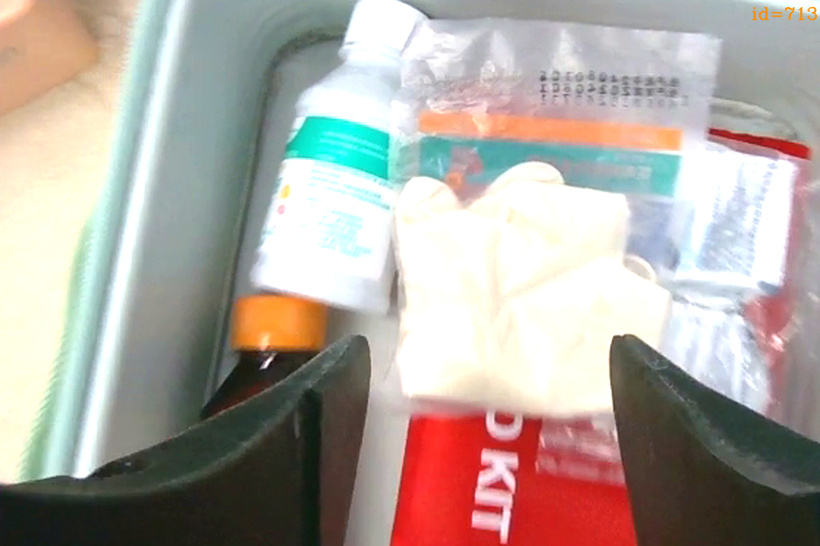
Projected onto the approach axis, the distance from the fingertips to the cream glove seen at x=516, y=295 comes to 38 mm.
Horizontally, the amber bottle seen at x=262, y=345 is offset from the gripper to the left.
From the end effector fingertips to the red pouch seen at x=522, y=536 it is 90 mm.
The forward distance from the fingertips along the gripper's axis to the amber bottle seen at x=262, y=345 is 23 mm.
